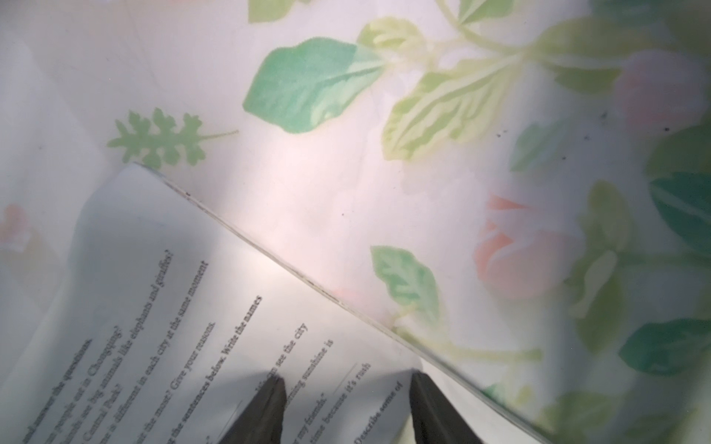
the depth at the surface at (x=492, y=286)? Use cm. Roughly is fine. The surface at (x=492, y=286) sits about 10 centimeters away.
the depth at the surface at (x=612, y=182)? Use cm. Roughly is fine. The depth is 10 centimeters.
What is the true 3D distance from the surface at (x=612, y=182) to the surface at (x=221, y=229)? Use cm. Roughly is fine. Estimated: 15 centimeters.
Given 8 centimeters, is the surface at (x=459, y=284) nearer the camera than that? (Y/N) N
